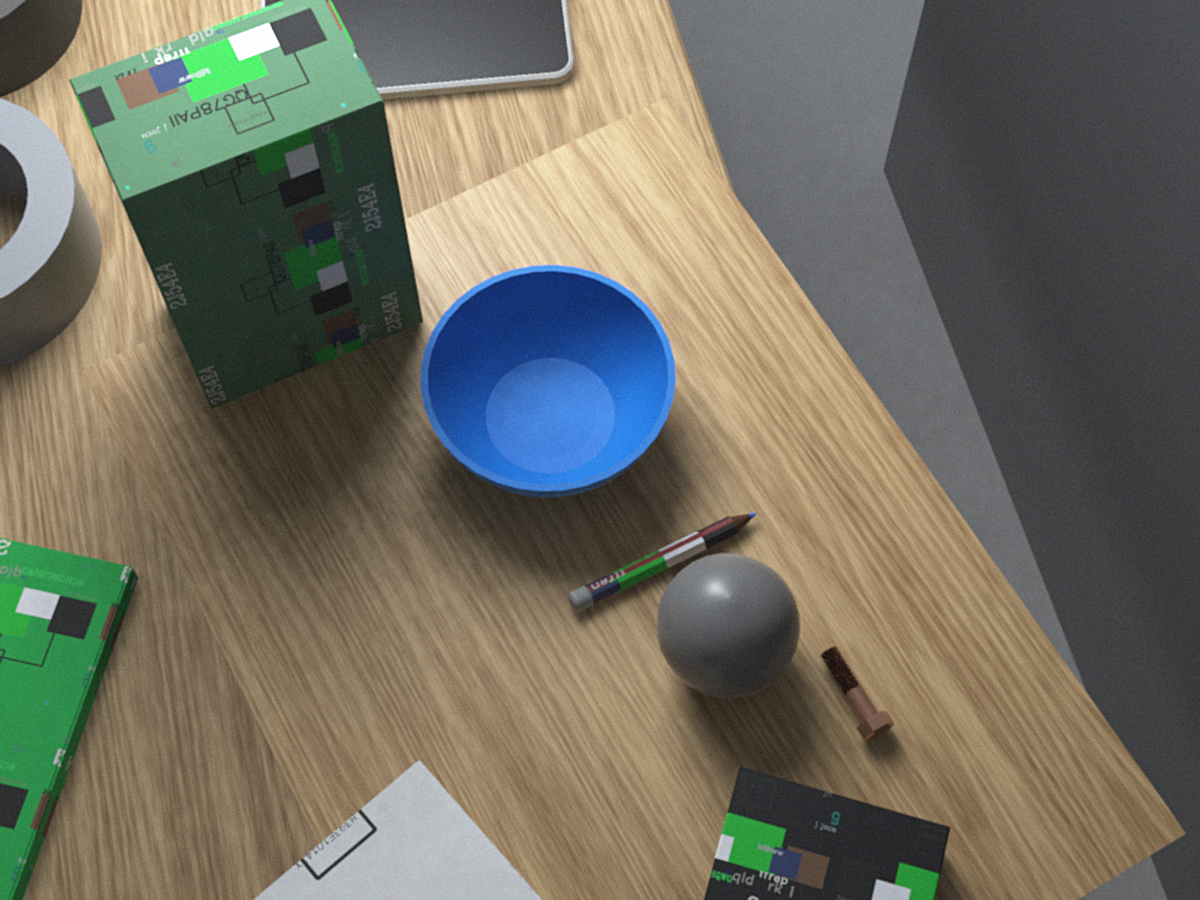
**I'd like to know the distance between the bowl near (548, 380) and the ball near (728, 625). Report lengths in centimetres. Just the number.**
15.8

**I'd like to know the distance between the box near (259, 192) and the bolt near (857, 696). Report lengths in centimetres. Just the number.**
30.4

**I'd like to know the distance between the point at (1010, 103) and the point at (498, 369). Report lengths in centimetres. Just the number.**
77.0

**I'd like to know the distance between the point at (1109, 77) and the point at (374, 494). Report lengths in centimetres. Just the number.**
69.6

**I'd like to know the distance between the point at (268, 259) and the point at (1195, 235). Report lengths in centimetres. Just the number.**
68.6

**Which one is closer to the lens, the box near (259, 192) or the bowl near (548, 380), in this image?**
box

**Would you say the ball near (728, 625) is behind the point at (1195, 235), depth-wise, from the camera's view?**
No

